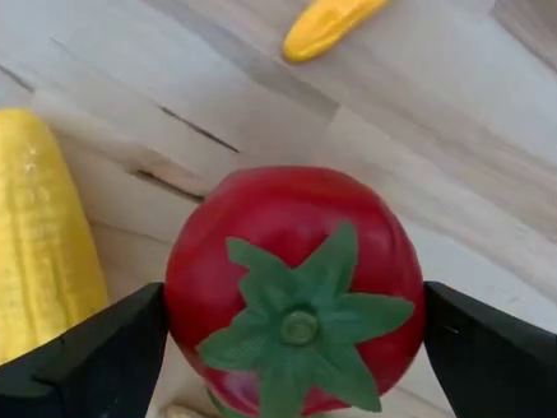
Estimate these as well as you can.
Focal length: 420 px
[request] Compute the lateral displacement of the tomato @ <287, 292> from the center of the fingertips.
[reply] Left: 0.4 centimeters.
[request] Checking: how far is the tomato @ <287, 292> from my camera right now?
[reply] 8.4 centimeters.
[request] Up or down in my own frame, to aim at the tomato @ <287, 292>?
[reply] Up.
